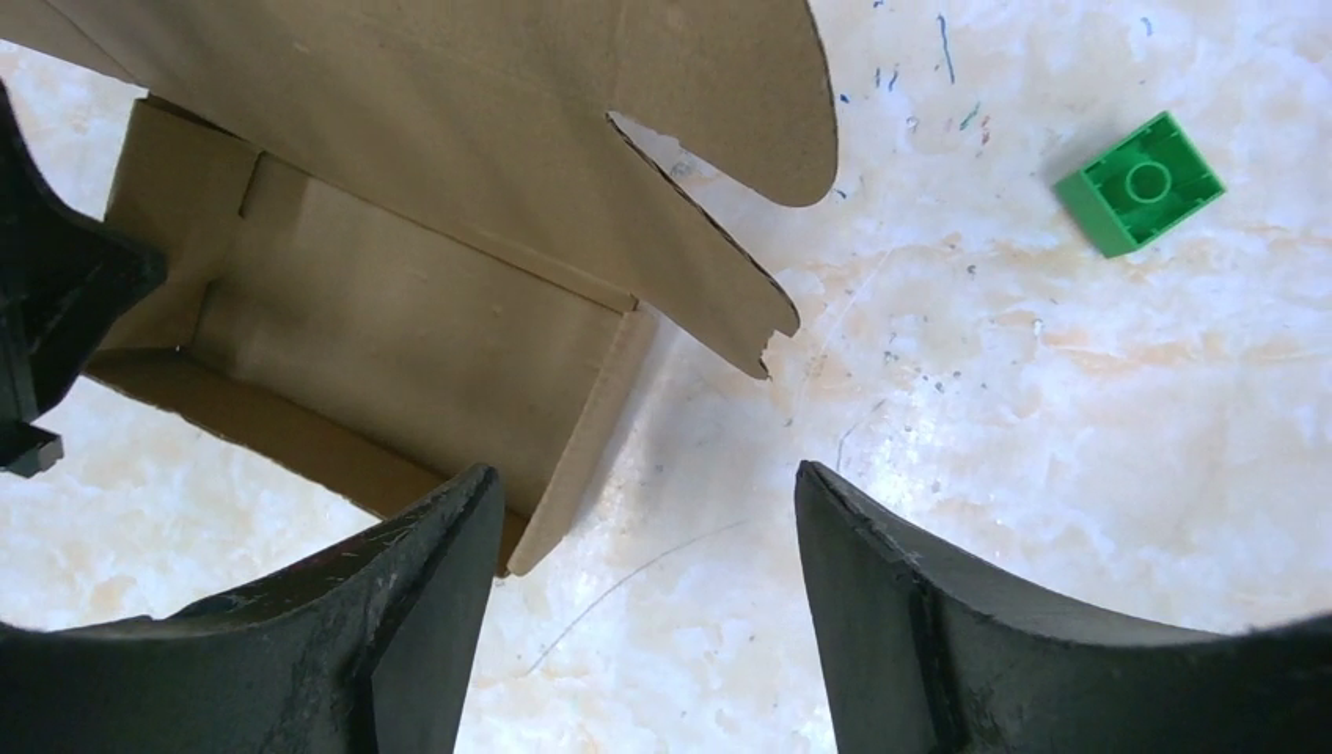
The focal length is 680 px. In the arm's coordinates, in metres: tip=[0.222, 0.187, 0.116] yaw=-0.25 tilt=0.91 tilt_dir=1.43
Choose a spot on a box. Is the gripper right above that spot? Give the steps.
Box: pixel (478, 250)
Where the gripper would land: (690, 445)
Offset right in the picture ≈ -0.082 m
Offset up in the picture ≈ 0.073 m
Picture right, in the arm's axes = (cos(yaw), sin(yaw)) = (cos(-0.25), sin(-0.25)) = (0.969, -0.247)
Picture up, in the arm's axes = (-sin(yaw), cos(yaw)) = (0.247, 0.969)
Move = offset right × picture right + offset up × picture up = -0.082 × (0.969, -0.247) + 0.073 × (0.247, 0.969) = (-0.061, 0.091) m
Goal = tip + move = (0.222, 0.187) + (-0.061, 0.091) = (0.161, 0.278) m
Distance to move = √((-0.061)² + 0.091²) = 0.110 m
Lined up (within 0.02 m)? 0.110 ≥ 0.02, so no
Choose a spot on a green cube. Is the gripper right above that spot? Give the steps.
Green cube: pixel (1144, 184)
Where the gripper would land: (690, 445)
Offset right in the picture ≈ 0.148 m
Offset up in the picture ≈ 0.086 m
Picture right, in the arm's axes = (cos(yaw), sin(yaw)) = (cos(-0.25), sin(-0.25)) = (0.969, -0.247)
Picture up, in the arm's axes = (-sin(yaw), cos(yaw)) = (0.247, 0.969)
Move = offset right × picture right + offset up × picture up = 0.148 × (0.969, -0.247) + 0.086 × (0.247, 0.969) = (0.165, 0.047) m
Goal = tip + move = (0.222, 0.187) + (0.165, 0.047) = (0.387, 0.234) m
Distance to move = √(0.165² + 0.047²) = 0.172 m
Lined up (within 0.02 m)? 0.172 ≥ 0.02, so no
